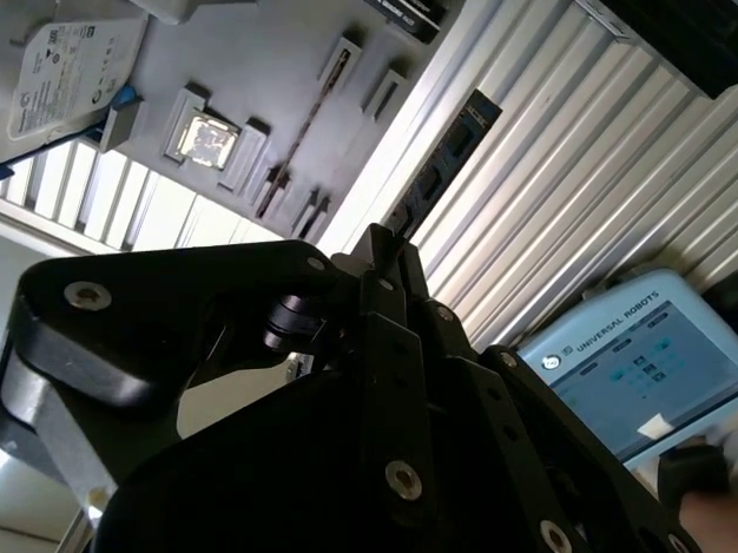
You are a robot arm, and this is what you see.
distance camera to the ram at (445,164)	14cm
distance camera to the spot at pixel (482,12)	31cm
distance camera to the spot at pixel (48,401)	7cm
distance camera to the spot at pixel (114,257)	8cm
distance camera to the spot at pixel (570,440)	10cm
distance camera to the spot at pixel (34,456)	8cm
